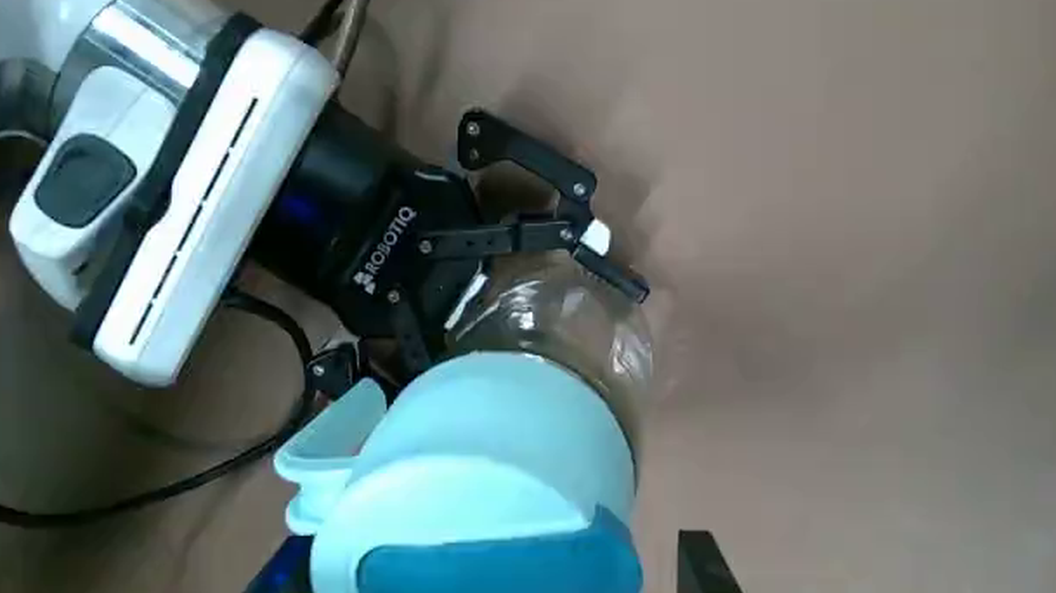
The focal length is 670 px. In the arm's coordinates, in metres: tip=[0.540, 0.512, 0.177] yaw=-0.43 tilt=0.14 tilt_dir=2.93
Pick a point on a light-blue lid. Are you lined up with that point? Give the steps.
Light-blue lid: at (479, 524)
Going straight down, the gripper lands at: (504, 545)
Error right in the image ≈ 0.001 m
Error up in the image ≈ 0.021 m
Image right, in the arm's axes = (cos(yaw), sin(yaw)) = (cos(-0.43), sin(-0.43)) = (0.909, -0.417)
Image up, in the arm's axes = (-sin(yaw), cos(yaw)) = (0.417, 0.909)
Move = error right × image right + error up × image up = 0.001 × (0.909, -0.417) + 0.021 × (0.417, 0.909) = (0.010, 0.019) m
Target = tip + move = (0.540, 0.512) + (0.010, 0.019) = (0.550, 0.531) m
Length of the move = √(0.010² + 0.019²) = 0.021 m
Lined up (within 0.02 m)? 0.021 ≥ 0.02, so no
